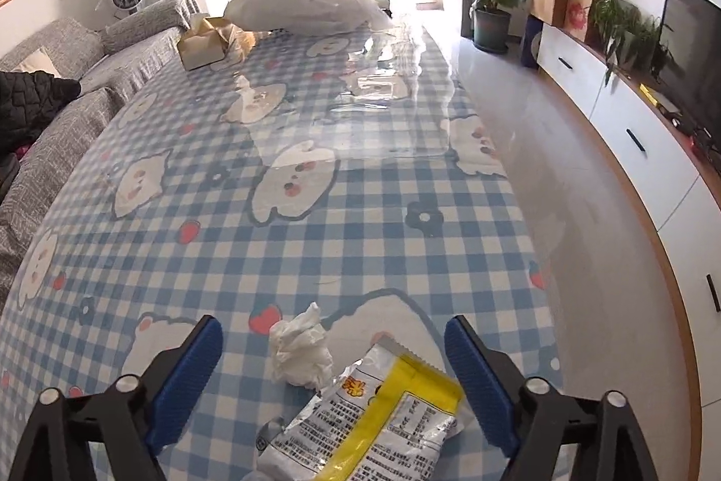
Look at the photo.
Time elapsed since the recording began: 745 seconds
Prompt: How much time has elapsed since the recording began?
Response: 745 seconds

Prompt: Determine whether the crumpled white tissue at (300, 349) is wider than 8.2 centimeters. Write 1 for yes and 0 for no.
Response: 0

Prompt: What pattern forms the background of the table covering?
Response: The table covering has a blue and white checked pattern.

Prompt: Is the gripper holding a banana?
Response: No, the gripper is not holding a banana.

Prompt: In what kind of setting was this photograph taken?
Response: The photograph was taken indoors, in what appears to be a living room.

